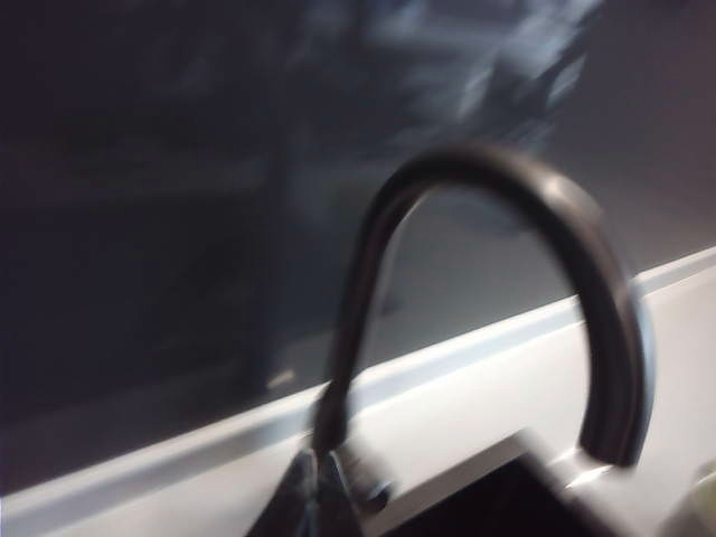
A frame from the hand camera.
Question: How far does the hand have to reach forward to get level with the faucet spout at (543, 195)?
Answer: Estimated 12.1 centimetres.

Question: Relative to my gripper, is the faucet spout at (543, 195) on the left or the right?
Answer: Right, I think.

